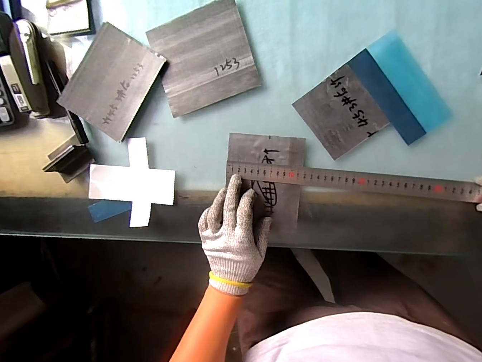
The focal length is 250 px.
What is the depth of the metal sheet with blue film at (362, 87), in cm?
35.3
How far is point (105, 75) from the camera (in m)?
0.388
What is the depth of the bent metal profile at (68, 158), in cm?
40.2
